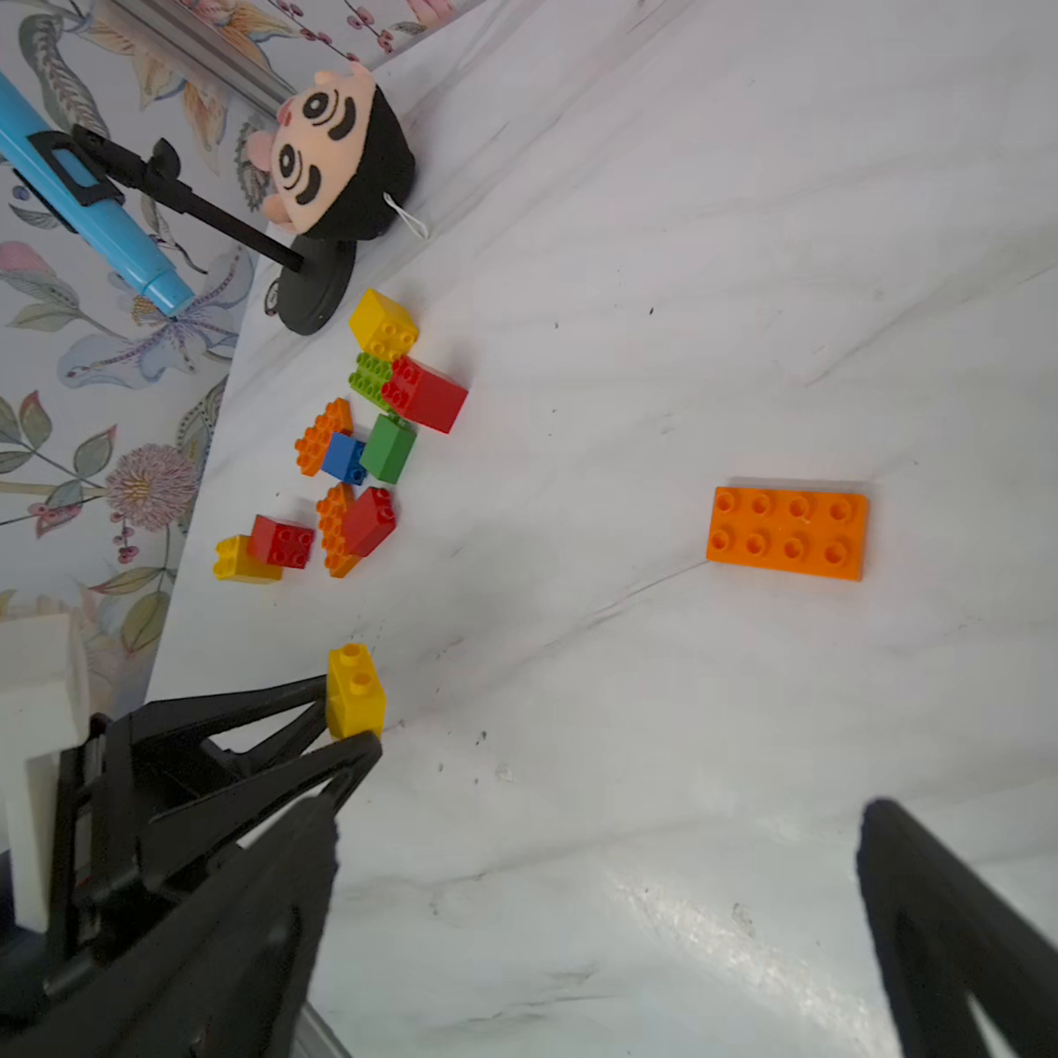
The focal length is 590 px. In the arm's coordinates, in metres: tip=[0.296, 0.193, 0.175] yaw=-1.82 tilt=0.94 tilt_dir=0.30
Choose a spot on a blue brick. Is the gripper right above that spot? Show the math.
Blue brick: pixel (341, 465)
Spot straight below the gripper: (851, 763)
Offset right in the image ~ -0.341 m
Offset up in the image ~ 0.177 m
Image right, in the arm's axes = (cos(yaw), sin(yaw)) = (cos(-1.82), sin(-1.82)) = (-0.247, -0.969)
Image up, in the arm's axes = (-sin(yaw), cos(yaw)) = (0.969, -0.247)
Move = offset right * image right + offset up * image up = -0.341 * (-0.247, -0.969) + 0.177 * (0.969, -0.247) = (0.256, 0.287) m
Target = tip + move = (0.296, 0.193) + (0.256, 0.287) = (0.552, 0.480) m
Length of the move = sqrt(0.256**2 + 0.287**2) = 0.385 m
Lined up (within 0.02 m)? 0.385 >= 0.02, so no
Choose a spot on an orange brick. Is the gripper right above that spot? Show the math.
Orange brick: pixel (770, 531)
Spot straight below the gripper: (851, 763)
Offset right in the image ~ -0.020 m
Offset up in the image ~ 0.085 m
Image right, in the arm's axes = (cos(yaw), sin(yaw)) = (cos(-1.82), sin(-1.82)) = (-0.247, -0.969)
Image up, in the arm's axes = (-sin(yaw), cos(yaw)) = (0.969, -0.247)
Move = offset right * image right + offset up * image up = -0.020 * (-0.247, -0.969) + 0.085 * (0.969, -0.247) = (0.087, -0.002) m
Target = tip + move = (0.296, 0.193) + (0.087, -0.002) = (0.383, 0.191) m
Length of the move = sqrt(0.087**2 + (-0.002)**2) = 0.087 m
Lined up (within 0.02 m)? 0.087 >= 0.02, so no
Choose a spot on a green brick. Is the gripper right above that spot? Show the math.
Green brick: pixel (394, 438)
Spot straight below the gripper: (851, 763)
Offset right in the image ~ -0.280 m
Offset up in the image ~ 0.183 m
Image right, in the arm's axes = (cos(yaw), sin(yaw)) = (cos(-1.82), sin(-1.82)) = (-0.247, -0.969)
Image up, in the arm's axes = (-sin(yaw), cos(yaw)) = (0.969, -0.247)
Move = offset right * image right + offset up * image up = -0.280 * (-0.247, -0.969) + 0.183 * (0.969, -0.247) = (0.246, 0.226) m
Target = tip + move = (0.296, 0.193) + (0.246, 0.226) = (0.542, 0.419) m
Length of the move = sqrt(0.246**2 + 0.226**2) = 0.334 m
Lined up (within 0.02 m)? 0.334 >= 0.02, so no
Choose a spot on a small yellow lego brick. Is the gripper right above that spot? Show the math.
Small yellow lego brick: pixel (353, 681)
Spot straight below the gripper: (851, 763)
Offset right in the image ~ -0.159 m
Offset up in the image ~ 0.026 m
Image right, in the arm's axes = (cos(yaw), sin(yaw)) = (cos(-1.82), sin(-1.82)) = (-0.247, -0.969)
Image up, in the arm's axes = (-sin(yaw), cos(yaw)) = (0.969, -0.247)
Move = offset right * image right + offset up * image up = -0.159 * (-0.247, -0.969) + 0.026 * (0.969, -0.247) = (0.064, 0.148) m
Target = tip + move = (0.296, 0.193) + (0.064, 0.148) = (0.360, 0.341) m
Length of the move = sqrt(0.064**2 + 0.148**2) = 0.161 m
Lined up (within 0.02 m)? 0.161 >= 0.02, so no
